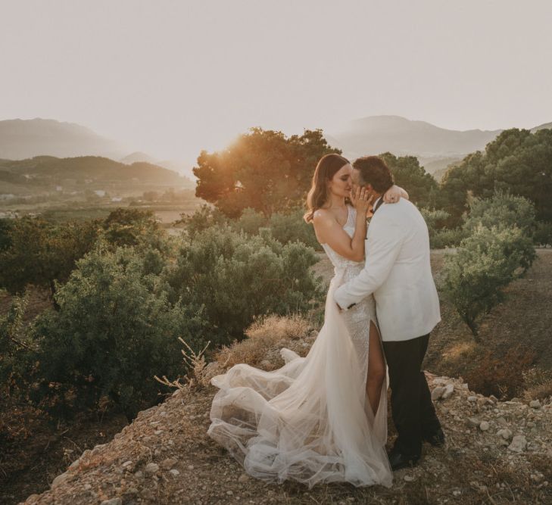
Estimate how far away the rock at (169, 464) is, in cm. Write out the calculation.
Edges: (161, 464), (176, 464)
Physical size ≈ 13.4 cm
Size in the image = 176 - 161 = 15 px
Focal length ≈ 410 px
Depth = focal length × physical size / size in the image = 410 × 13.4 / 15 = 366.3 cm
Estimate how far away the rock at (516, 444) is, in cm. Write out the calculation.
Edges: (508, 445), (526, 445)
Physical size ≈ 17.0 cm
Size in the image = 526 - 508 = 18 px
Depth = focal length × physical size / size in the image = 410 × 17.0 / 18 = 387.2 cm
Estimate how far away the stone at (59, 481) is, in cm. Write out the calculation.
Edges: (49, 487), (70, 476)
Physical size ≈ 21.7 cm
Size in the image = √((70 - 49)² + (487 - 476)²) = 24 px
Depth = focal length × physical size / size in the image = 410 × 21.7 / 24 = 370.7 cm
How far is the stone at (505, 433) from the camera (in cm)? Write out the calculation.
Edges: (496, 434), (512, 434)
Physical size ≈ 15.9 cm
Size in the image = 512 - 496 = 16 px
Depth = focal length × physical size / size in the image = 410 × 15.9 / 16 = 407.4 cm
